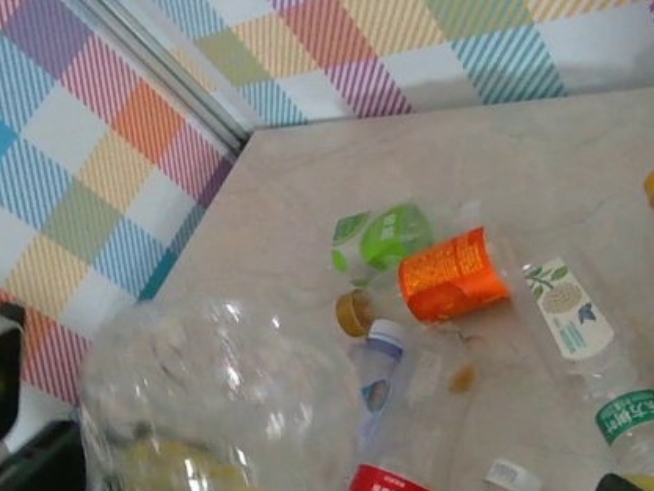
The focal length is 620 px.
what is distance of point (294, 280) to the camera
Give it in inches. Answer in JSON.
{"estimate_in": 26}
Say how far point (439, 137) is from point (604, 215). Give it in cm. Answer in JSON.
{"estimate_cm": 22}
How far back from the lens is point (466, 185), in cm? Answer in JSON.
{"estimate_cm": 60}
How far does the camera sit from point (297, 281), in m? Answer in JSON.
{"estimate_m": 0.67}
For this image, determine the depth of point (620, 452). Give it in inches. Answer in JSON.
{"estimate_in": 14}
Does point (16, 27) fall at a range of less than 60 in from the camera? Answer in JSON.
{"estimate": true}
